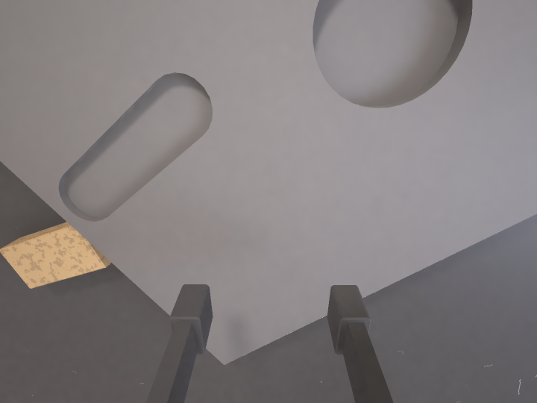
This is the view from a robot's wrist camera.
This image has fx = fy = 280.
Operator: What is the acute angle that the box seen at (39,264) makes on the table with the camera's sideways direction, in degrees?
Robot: 20°
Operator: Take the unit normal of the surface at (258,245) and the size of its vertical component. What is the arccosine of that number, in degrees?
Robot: 0°
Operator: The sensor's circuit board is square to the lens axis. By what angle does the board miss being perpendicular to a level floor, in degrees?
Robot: 66°
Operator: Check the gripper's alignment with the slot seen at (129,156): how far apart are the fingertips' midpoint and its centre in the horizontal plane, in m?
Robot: 0.08 m
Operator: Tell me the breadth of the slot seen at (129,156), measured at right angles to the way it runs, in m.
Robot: 0.03 m
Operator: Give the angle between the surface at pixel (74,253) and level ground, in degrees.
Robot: 0°
